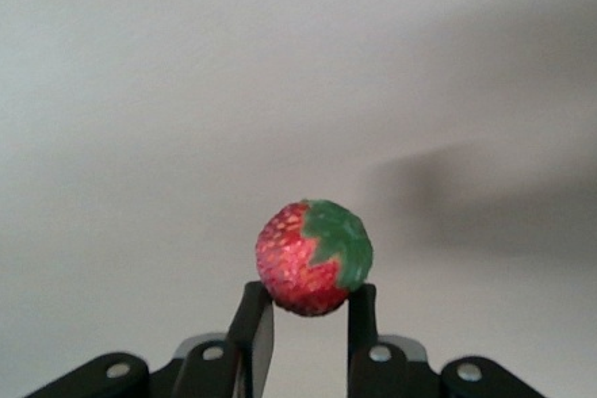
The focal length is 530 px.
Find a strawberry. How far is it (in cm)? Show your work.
Location: (313, 259)
Edge pixels: (270, 295), (355, 215)
Span in the image = √((355 - 270)² + (295 - 215)²) = 117 px
Real span ≈ 3.4 cm
Distance = focal length × real span / span in the image = 530 × 3.4 / 117 = 15.4 cm
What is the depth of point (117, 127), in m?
0.258
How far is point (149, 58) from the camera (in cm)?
24.1
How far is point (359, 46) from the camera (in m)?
0.209
